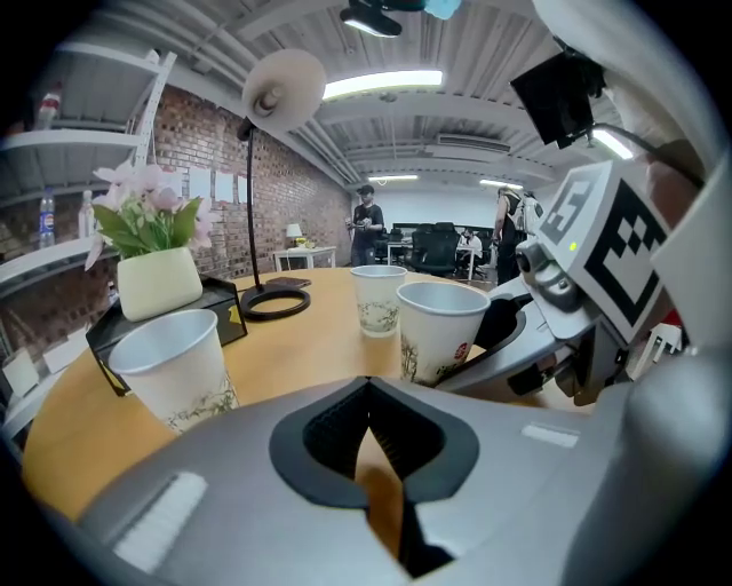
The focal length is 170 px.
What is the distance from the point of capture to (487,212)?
3.913 m

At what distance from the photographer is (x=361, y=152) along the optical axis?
9.995 feet

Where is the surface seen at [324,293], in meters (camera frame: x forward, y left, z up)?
(0.416, 0.099, -0.001)

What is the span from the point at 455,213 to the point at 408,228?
137.8cm

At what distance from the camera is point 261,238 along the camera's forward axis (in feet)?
5.987

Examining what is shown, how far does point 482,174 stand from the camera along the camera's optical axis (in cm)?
355.8

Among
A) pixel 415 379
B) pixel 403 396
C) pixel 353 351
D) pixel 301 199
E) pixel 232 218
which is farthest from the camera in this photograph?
pixel 301 199

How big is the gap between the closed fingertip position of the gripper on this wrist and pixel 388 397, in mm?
27

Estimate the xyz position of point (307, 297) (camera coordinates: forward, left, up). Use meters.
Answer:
(0.355, 0.122, -0.008)

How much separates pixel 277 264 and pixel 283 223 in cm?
61.2

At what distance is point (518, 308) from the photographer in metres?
0.116

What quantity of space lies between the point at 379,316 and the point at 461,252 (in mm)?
4159

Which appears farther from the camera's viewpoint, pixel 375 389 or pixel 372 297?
pixel 372 297

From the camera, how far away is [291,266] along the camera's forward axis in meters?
2.475

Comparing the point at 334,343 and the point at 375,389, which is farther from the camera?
the point at 334,343

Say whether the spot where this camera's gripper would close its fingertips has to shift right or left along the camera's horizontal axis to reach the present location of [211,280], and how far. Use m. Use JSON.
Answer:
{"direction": "left", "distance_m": 0.292}

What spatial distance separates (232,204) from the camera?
1355 millimetres

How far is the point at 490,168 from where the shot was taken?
311.2cm

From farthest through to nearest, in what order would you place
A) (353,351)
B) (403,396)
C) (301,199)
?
1. (301,199)
2. (353,351)
3. (403,396)

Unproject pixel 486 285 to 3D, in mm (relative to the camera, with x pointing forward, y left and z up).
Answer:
(3142, -2523, 155)

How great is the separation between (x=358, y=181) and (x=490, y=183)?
11.348ft

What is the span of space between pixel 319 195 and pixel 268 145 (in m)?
1.587

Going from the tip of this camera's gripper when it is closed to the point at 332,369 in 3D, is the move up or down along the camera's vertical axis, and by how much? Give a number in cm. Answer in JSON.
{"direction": "down", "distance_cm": 2.7}

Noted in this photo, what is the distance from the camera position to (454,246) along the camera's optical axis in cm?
234.6

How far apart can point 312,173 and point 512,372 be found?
145.18 inches

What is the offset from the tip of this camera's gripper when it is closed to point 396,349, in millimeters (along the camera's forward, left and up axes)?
(93, -30, -16)

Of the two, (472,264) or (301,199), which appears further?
(472,264)
